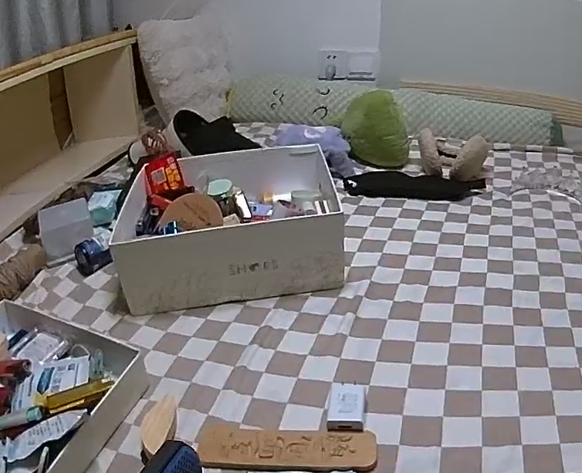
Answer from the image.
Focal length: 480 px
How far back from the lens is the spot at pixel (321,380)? Depth: 48.9 cm.
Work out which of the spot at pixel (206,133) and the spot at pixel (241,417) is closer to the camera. The spot at pixel (241,417) is nearer.
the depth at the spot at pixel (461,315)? The camera is 55.3 cm from the spot at pixel (461,315).
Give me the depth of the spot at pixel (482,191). The spot at pixel (482,191) sits about 86.7 cm away.
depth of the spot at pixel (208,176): Depth: 79.5 cm.
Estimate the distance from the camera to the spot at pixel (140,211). Its depth is about 73.7 cm.
